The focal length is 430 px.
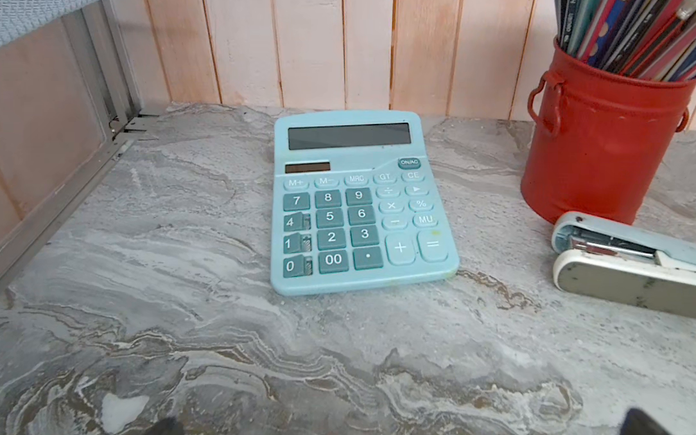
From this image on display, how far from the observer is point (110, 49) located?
0.42m

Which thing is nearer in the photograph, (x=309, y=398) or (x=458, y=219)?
(x=309, y=398)

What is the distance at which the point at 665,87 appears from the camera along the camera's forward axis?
0.22 m

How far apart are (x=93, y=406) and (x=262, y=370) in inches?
3.06

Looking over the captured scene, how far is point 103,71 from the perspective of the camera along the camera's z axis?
1.402ft

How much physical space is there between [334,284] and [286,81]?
0.26 meters

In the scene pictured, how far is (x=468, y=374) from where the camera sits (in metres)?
0.23

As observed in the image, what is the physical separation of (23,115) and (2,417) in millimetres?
234

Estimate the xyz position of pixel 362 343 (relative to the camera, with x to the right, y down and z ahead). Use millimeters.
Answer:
(10, 65, 244)

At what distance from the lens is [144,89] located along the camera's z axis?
0.47 metres

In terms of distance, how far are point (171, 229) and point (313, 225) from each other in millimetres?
102

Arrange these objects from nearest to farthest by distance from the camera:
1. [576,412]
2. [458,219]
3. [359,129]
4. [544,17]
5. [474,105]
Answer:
[576,412] → [458,219] → [359,129] → [544,17] → [474,105]

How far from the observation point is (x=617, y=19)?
0.22 metres

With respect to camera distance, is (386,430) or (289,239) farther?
(289,239)

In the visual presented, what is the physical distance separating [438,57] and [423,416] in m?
0.32

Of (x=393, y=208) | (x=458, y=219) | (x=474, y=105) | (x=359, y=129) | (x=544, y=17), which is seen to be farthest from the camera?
(x=474, y=105)

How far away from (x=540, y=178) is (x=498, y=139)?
0.10 meters

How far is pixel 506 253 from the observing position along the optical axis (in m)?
0.29

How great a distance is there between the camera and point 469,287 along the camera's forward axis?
26.9cm

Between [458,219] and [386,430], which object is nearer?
[386,430]

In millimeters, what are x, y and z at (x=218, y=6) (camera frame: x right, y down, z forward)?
(-118, -187, 413)

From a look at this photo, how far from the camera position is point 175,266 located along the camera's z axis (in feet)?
0.96

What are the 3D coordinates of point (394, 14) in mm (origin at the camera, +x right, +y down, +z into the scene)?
(46, -183, 401)
